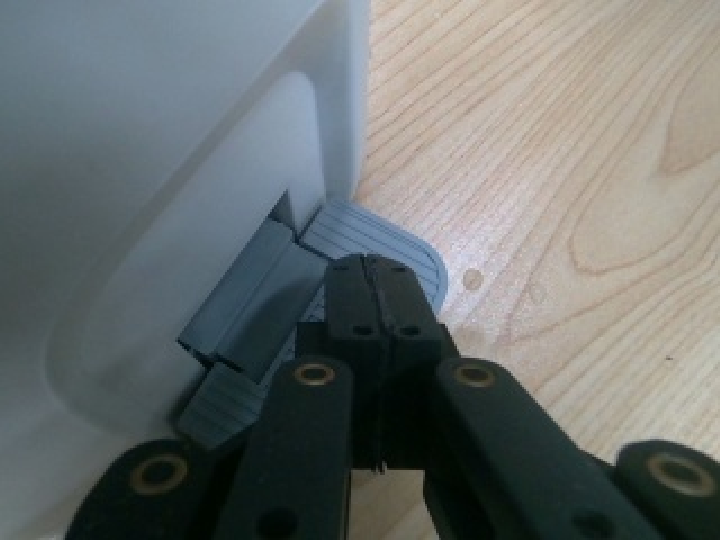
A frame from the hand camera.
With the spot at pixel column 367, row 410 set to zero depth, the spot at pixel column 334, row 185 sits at 4 cm.
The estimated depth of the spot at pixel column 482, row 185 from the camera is 14 cm.
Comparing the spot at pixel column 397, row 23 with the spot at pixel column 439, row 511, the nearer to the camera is the spot at pixel column 439, row 511.
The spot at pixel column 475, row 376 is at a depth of 7 cm.
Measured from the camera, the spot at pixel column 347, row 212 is 12 cm away.
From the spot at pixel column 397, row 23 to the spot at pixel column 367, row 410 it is 15 cm.
